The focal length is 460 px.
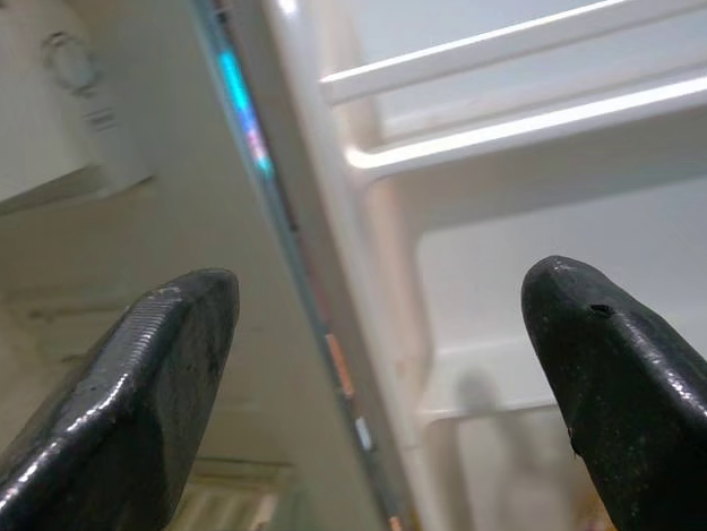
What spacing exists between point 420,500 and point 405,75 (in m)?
0.35

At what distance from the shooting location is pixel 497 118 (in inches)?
11.19

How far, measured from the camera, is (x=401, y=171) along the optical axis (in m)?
0.28

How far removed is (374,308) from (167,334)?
0.817 ft

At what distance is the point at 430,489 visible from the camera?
15.56 inches

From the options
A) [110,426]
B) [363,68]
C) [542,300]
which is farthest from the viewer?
[363,68]

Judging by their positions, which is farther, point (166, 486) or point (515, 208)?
point (515, 208)

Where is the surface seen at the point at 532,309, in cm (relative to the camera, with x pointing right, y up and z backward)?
(3.7, -0.9, -9.4)

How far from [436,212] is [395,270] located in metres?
0.06

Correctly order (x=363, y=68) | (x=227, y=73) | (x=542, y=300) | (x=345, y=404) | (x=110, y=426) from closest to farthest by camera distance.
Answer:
(x=110, y=426)
(x=542, y=300)
(x=363, y=68)
(x=227, y=73)
(x=345, y=404)

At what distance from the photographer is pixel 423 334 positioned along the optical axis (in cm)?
39.7

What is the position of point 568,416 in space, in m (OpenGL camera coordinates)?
(0.039, -0.027, -0.083)

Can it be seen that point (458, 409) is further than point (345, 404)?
No

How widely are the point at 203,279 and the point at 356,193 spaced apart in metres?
0.20

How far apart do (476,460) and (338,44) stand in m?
0.44

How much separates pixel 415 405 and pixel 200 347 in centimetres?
29.9

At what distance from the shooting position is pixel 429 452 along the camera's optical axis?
1.231 ft

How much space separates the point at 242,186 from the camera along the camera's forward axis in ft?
1.20

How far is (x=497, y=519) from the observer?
0.55 meters

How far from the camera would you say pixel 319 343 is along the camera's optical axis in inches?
17.08

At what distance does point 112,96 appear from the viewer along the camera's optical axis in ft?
1.14

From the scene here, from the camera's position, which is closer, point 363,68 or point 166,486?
point 166,486

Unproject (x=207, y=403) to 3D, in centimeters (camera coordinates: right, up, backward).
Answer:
(-2.6, -2.5, -8.2)
